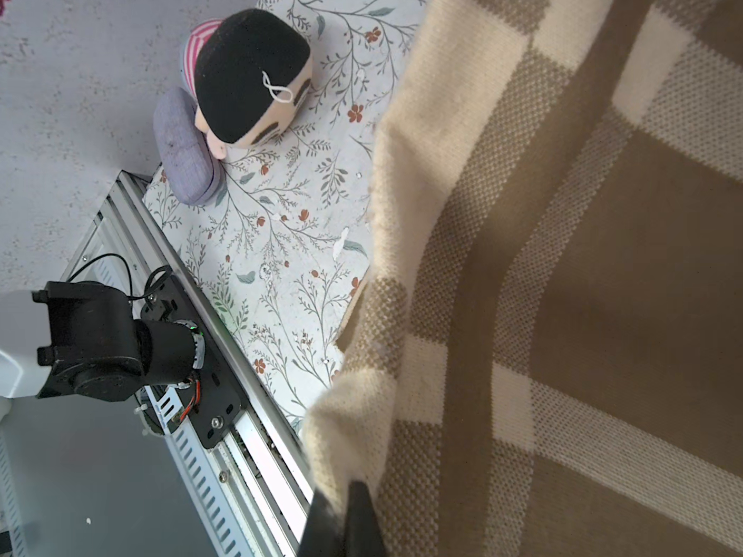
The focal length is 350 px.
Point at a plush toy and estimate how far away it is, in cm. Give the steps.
Position in the image: (253, 60)
Opposite edges: (197, 100), (310, 50)
Span in pixels = sqrt((310 - 197)^2 + (100 - 50)^2) = 124 px
Actual span: about 11.3 cm
Distance from the camera = focal length * actual span / span in pixels = 350 * 11.3 / 124 = 31.9 cm
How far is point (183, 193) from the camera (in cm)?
40.7
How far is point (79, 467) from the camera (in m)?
0.490
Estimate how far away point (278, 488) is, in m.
0.332
